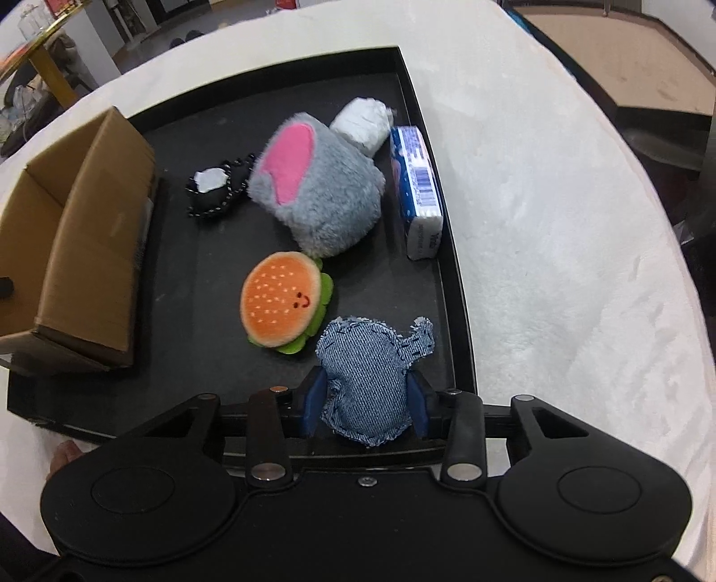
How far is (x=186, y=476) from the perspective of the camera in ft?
0.164

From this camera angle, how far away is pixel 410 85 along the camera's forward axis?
23.9cm

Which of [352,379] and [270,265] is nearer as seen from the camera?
[352,379]

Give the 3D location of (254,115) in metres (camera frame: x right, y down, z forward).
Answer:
(-0.113, -0.180, 0.285)

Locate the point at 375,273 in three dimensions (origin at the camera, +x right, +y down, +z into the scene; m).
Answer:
(0.005, -0.014, 0.212)

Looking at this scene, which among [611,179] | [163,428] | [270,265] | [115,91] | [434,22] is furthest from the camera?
[115,91]

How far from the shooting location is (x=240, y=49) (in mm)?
387

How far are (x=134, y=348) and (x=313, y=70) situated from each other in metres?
0.305

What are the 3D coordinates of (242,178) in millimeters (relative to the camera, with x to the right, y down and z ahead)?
(-97, -91, 236)

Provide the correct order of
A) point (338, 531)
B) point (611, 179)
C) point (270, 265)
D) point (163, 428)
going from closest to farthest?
point (338, 531), point (163, 428), point (270, 265), point (611, 179)

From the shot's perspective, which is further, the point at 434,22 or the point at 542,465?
the point at 434,22

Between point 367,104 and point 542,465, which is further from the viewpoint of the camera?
point 367,104

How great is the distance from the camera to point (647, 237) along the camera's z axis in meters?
0.193

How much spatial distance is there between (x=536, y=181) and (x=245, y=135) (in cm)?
25.9

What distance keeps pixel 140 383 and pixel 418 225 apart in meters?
0.218

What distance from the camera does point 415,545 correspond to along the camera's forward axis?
0.040 m

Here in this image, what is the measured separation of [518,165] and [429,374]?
17.7 cm

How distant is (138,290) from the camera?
0.738ft

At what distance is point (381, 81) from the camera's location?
28.4 centimetres

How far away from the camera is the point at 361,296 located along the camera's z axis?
20.8cm

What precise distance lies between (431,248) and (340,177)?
7.2 centimetres

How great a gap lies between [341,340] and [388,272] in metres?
0.081

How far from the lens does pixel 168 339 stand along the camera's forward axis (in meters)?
0.207
